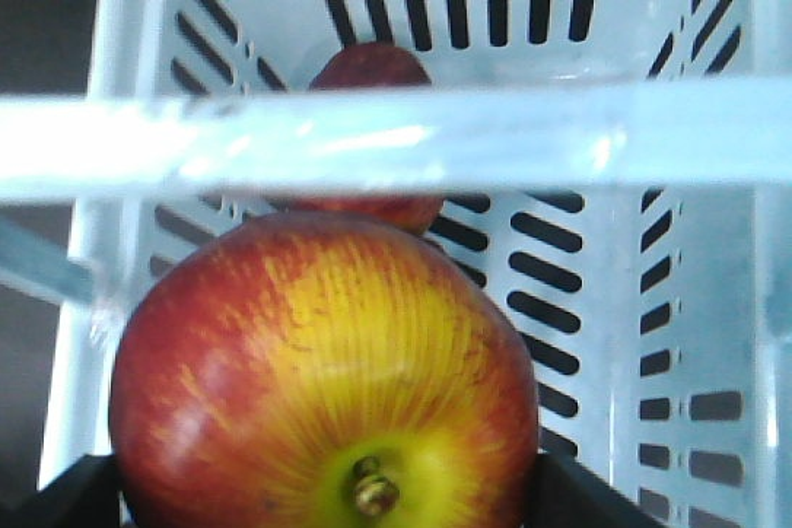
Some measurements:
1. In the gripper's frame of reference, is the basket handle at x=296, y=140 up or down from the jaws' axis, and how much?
0.059 metres up
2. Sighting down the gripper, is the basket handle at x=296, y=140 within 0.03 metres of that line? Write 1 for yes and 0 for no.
0
